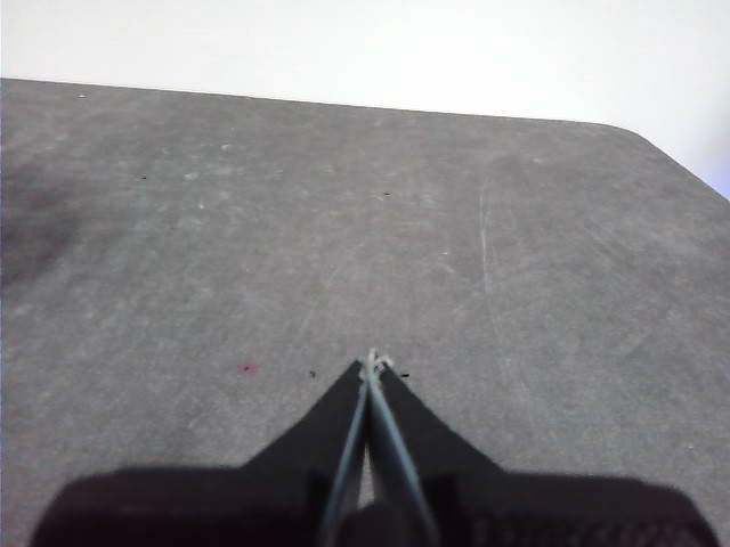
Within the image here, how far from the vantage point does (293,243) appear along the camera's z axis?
40.9cm

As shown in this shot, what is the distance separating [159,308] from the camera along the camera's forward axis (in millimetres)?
327

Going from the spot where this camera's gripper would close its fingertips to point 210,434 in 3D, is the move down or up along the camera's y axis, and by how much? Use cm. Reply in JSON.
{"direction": "down", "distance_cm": 5.4}

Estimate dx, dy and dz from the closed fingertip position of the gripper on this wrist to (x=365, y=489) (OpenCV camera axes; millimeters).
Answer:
(-4, 73, 100)

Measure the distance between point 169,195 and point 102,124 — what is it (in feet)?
0.668

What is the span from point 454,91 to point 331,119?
184 millimetres

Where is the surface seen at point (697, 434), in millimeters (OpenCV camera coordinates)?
(177, 89, 282)

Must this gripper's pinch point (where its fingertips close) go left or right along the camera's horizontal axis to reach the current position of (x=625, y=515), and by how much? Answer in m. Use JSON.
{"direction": "right", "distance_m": 0.026}

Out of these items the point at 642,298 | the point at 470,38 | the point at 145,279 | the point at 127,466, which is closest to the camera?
the point at 127,466

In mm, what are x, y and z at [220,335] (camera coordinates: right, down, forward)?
(-93, 39, 311)

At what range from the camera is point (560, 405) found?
291 millimetres

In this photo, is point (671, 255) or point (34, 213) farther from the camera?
point (671, 255)

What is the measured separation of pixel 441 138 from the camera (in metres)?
0.657

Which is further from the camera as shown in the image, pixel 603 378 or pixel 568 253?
pixel 568 253

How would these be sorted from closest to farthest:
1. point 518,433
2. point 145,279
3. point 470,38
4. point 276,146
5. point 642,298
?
point 518,433, point 145,279, point 642,298, point 276,146, point 470,38

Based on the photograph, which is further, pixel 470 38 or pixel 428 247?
pixel 470 38

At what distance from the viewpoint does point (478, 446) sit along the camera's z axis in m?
0.263

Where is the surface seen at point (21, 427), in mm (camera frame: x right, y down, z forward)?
(-168, 74, 245)

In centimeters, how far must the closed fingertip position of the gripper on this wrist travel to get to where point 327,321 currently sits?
20.1

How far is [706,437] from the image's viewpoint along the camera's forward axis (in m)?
0.281

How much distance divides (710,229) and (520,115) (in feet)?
1.090

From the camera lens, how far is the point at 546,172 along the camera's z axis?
58.8 cm

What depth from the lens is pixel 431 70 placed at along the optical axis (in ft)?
2.321

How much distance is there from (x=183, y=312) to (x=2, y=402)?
0.103 meters

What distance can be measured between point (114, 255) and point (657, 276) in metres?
0.417

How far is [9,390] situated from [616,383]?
0.334 meters

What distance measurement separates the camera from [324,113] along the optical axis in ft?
2.292
